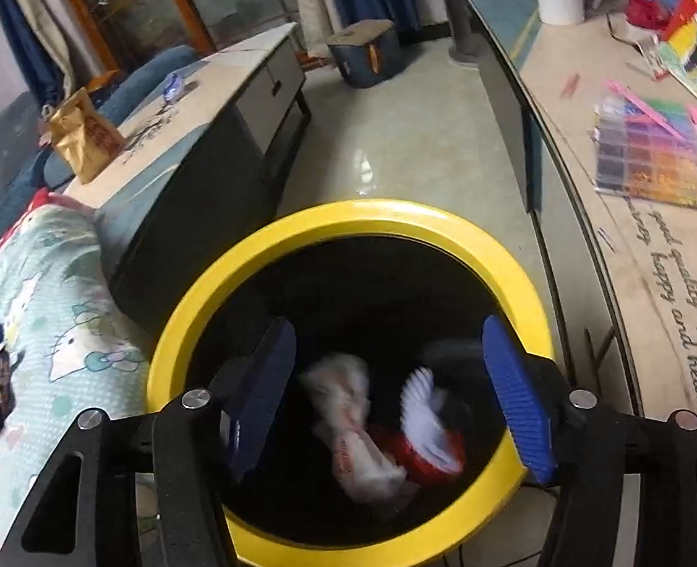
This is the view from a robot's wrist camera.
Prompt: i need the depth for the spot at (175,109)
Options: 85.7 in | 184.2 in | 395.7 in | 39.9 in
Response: 39.9 in

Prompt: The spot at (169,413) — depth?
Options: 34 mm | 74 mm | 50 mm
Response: 74 mm

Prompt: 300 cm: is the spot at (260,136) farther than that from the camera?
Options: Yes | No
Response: No

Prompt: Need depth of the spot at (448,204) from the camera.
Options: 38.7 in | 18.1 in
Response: 38.7 in

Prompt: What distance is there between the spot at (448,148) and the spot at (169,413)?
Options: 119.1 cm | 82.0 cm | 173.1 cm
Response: 119.1 cm

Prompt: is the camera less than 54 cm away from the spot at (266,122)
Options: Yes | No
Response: No

